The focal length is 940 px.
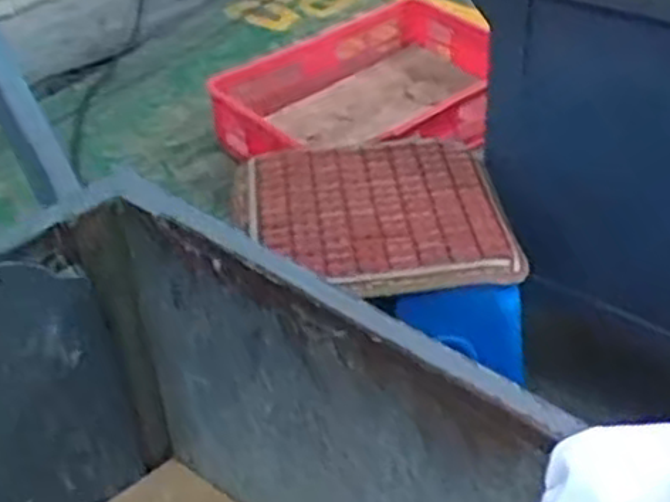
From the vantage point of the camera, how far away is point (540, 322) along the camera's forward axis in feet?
4.003

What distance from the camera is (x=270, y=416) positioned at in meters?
0.698

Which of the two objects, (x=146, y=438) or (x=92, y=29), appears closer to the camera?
(x=146, y=438)

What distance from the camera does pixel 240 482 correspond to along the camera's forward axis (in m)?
0.766

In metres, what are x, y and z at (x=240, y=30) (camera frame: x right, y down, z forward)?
(-0.213, -0.499, 2.126)

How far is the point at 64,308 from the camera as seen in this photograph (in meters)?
0.662

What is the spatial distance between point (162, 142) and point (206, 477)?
4.173 feet

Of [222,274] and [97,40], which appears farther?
[97,40]

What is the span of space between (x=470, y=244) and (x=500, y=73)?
289mm

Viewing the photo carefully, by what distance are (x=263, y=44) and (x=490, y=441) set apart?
1.778m

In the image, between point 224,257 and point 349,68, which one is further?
point 349,68

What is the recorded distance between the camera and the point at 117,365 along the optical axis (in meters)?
0.722

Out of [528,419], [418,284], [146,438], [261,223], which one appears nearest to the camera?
[528,419]

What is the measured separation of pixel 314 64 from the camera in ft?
6.567

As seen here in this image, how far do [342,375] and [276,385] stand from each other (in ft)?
0.316

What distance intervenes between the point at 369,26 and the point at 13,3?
0.801m

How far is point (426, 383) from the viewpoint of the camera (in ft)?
1.696

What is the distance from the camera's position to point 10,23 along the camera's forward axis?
2105 millimetres

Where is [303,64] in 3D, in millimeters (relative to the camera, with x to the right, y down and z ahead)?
(-67, -395, 1984)

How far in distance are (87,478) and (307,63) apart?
138.2cm

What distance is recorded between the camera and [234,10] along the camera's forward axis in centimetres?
216.5

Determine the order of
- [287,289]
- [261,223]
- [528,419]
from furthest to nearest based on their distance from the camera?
1. [261,223]
2. [287,289]
3. [528,419]

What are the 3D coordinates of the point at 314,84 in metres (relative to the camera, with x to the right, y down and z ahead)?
(-0.044, -0.359, 2.020)
